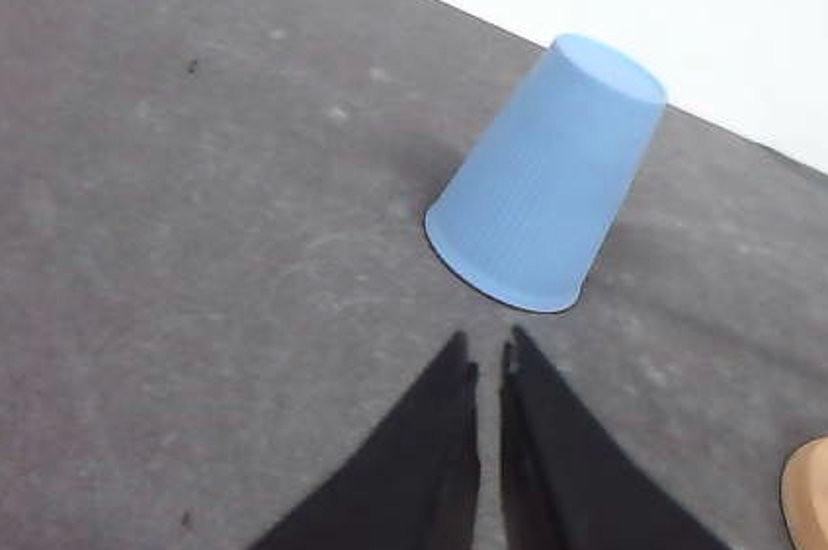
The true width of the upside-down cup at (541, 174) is 7.0 centimeters.
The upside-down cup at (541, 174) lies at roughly 38.2 centimeters from the camera.
